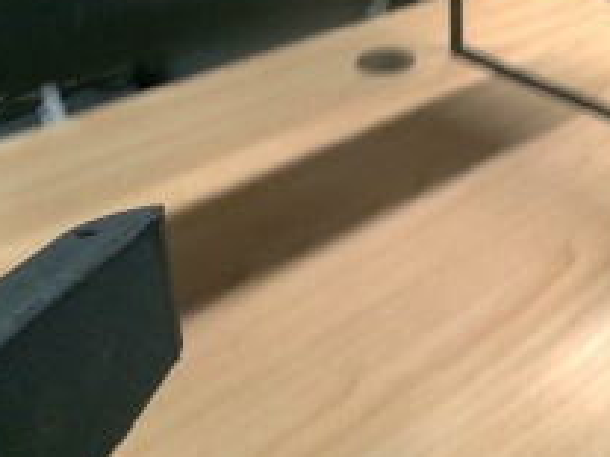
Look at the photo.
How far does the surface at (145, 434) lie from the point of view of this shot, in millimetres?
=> 229 millimetres
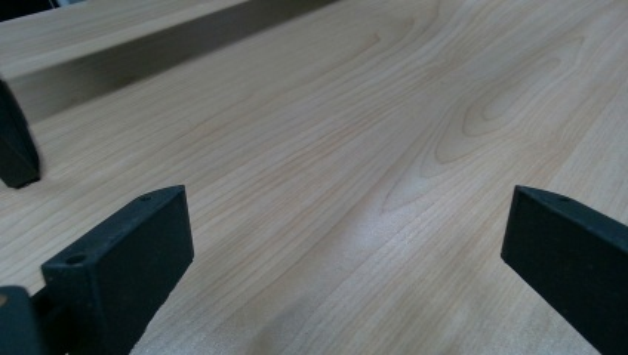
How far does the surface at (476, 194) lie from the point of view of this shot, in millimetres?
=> 137 millimetres
